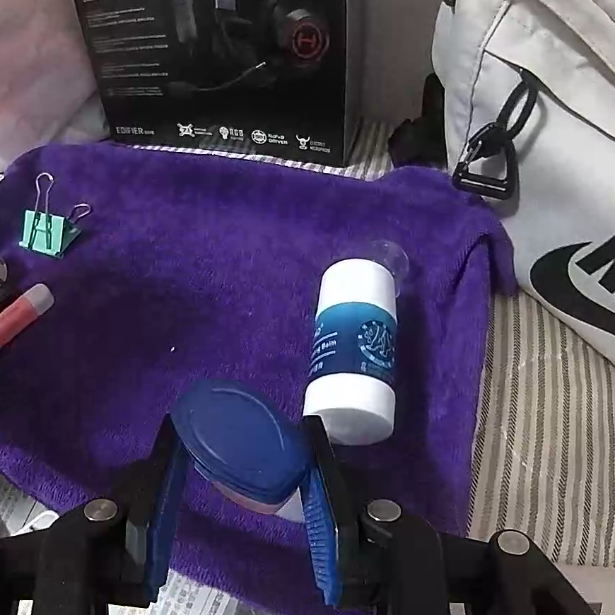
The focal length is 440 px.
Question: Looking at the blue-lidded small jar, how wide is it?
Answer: ~0.9 inches

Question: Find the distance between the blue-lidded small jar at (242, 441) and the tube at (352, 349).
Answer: ~3.1 inches

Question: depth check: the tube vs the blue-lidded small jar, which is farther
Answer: the tube

